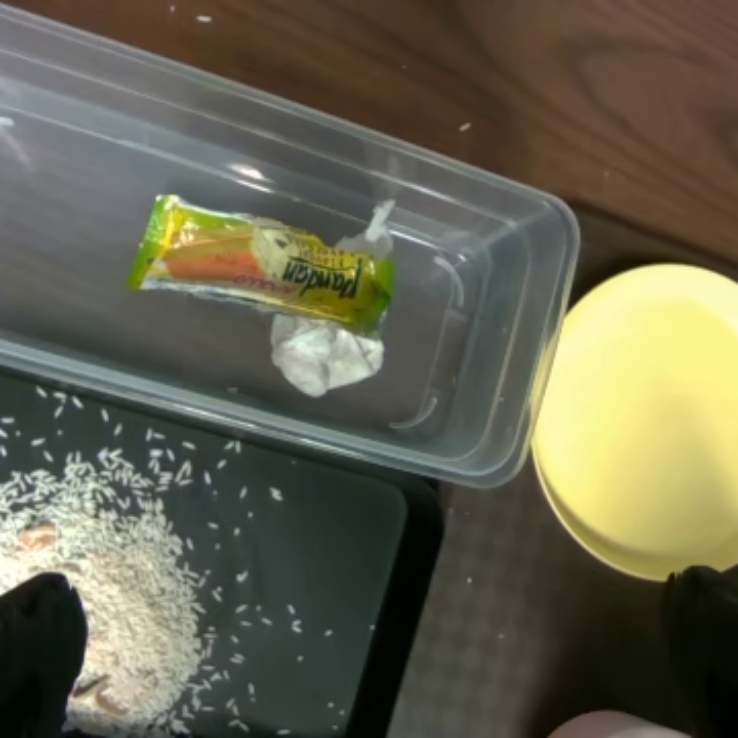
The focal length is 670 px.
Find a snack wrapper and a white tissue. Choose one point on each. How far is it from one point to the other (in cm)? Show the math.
Snack wrapper: at (214, 255), depth ~ 34.0 cm
White tissue: at (324, 357), depth ~ 34.2 cm
Offset across the image ~ 7.7 cm
Depth offset = 34.2 - 34.0 = 0.2 cm
Distance = sqrt(offset across the image**2 + depth offset**2) = sqrt(7.7**2 + 0.2**2) = 7.7 cm
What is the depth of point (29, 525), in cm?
34.7
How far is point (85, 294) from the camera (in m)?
0.357
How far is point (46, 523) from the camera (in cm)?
34.8
